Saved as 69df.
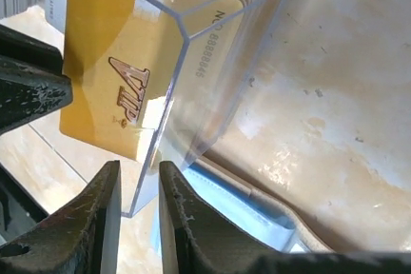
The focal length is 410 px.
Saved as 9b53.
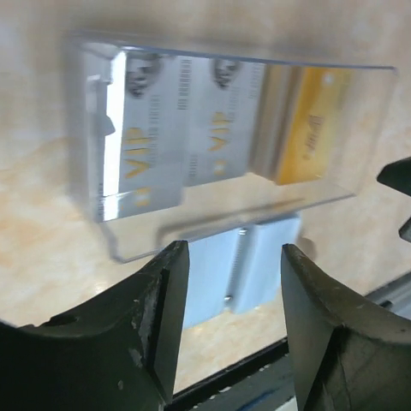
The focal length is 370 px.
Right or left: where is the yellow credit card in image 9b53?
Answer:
right
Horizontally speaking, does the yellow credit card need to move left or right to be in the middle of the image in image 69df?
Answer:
right
